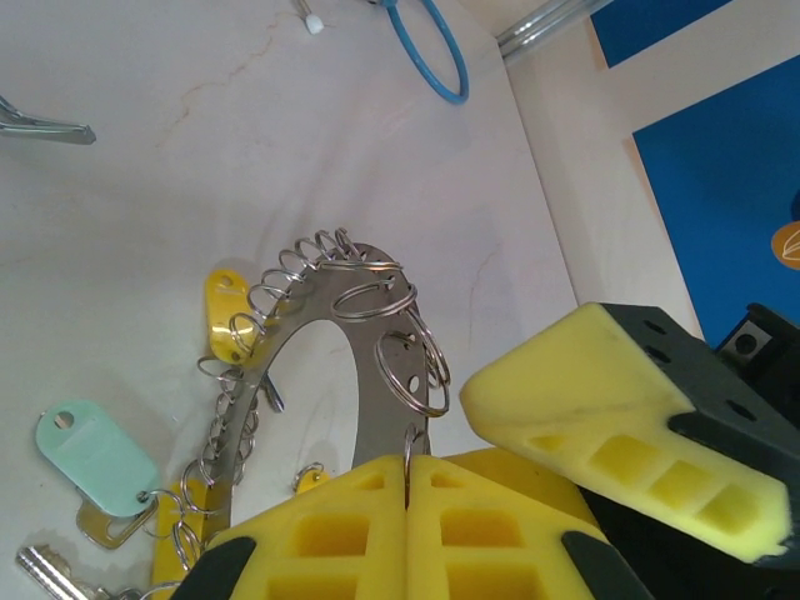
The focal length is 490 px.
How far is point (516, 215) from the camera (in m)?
0.593
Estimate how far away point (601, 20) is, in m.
0.751
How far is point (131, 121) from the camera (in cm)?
22.8
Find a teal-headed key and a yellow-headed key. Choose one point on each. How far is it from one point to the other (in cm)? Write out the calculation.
Teal-headed key: at (93, 455), depth: about 17.4 cm
Yellow-headed key: at (229, 313), depth: about 23.4 cm
Gap in the image plane: about 5.7 cm
Depth gap = 23.4 - 17.4 = 6.0 cm
Straight-line distance = sqrt(gap in the image plane^2 + depth gap^2) = sqrt(5.7^2 + 6.0^2) = 8.3 cm
